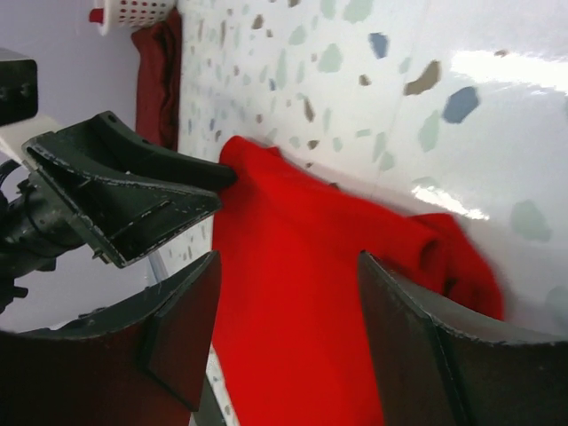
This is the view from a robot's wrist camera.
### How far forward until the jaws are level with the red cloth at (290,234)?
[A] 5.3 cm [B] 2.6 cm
A

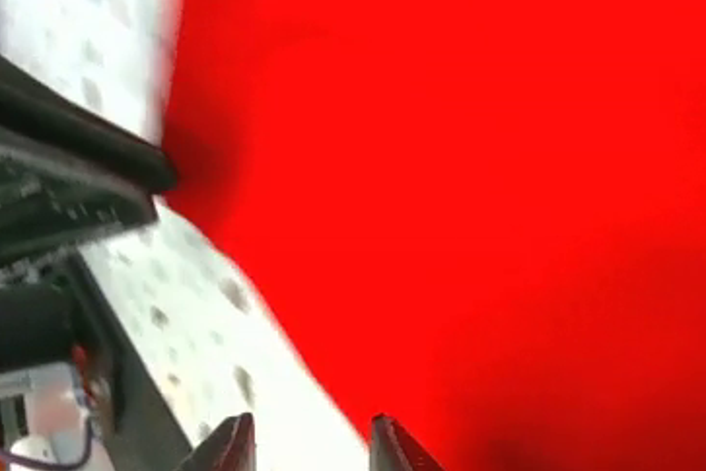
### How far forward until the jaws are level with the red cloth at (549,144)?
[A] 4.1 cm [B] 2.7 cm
A

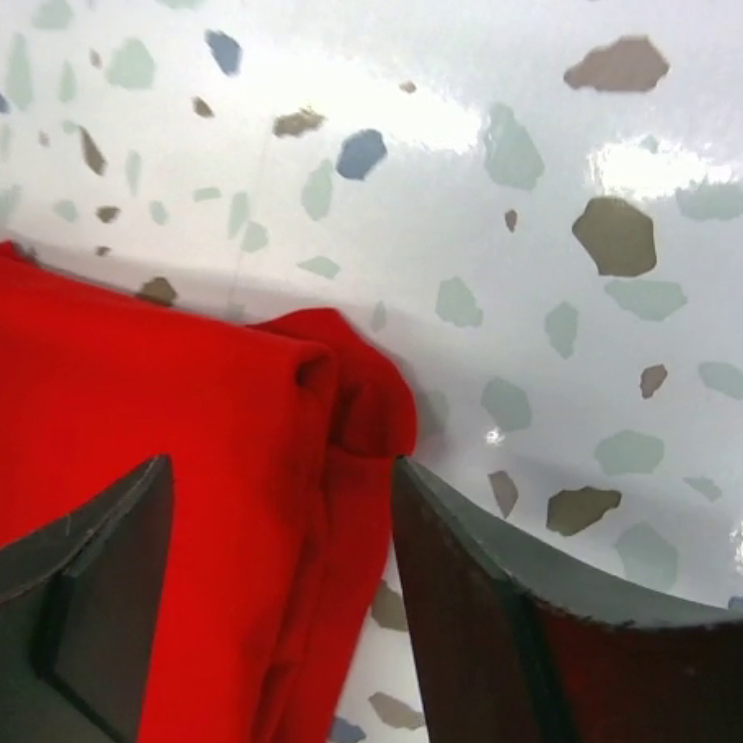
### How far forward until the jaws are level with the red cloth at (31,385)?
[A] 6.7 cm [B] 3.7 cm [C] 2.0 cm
A

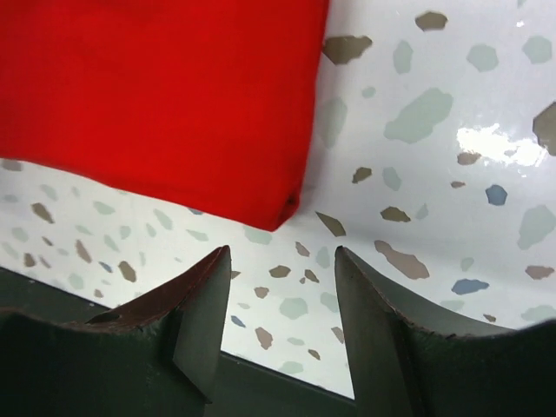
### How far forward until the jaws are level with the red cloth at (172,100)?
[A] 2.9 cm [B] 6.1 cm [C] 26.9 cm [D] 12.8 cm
B

